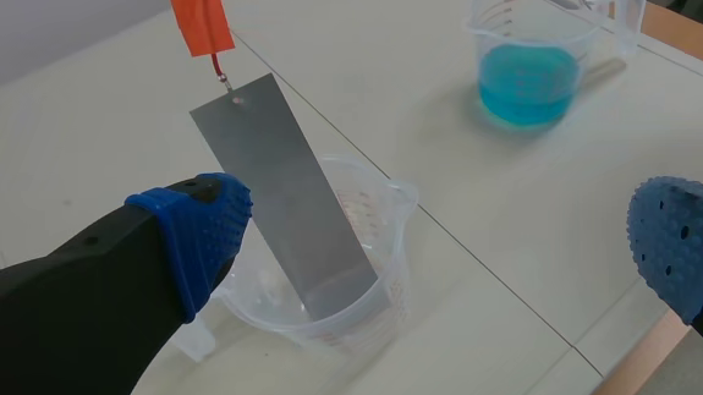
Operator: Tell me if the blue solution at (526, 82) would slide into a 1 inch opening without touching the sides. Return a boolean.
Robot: false
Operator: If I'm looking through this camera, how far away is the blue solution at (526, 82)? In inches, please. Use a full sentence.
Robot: The blue solution at (526, 82) is at a depth of 13.5 inches.
